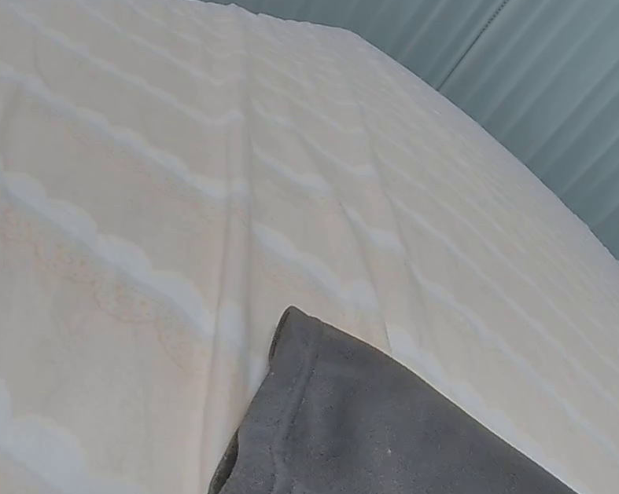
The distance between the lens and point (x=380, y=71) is 877 millimetres.
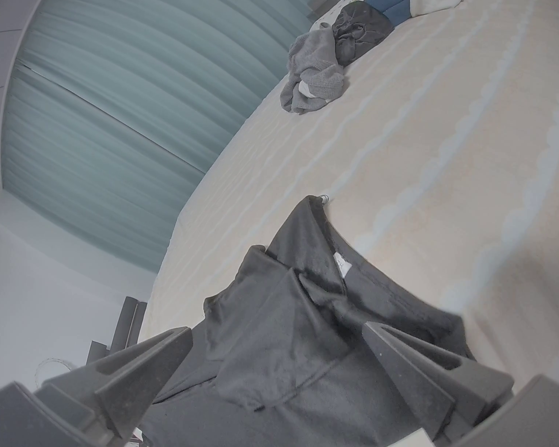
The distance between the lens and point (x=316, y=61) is 287 millimetres.
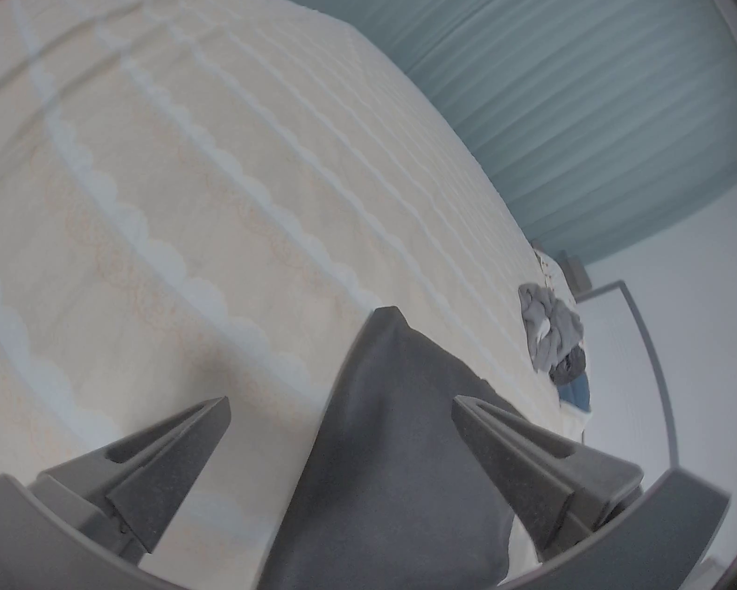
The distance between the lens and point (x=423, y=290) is 238 millimetres.
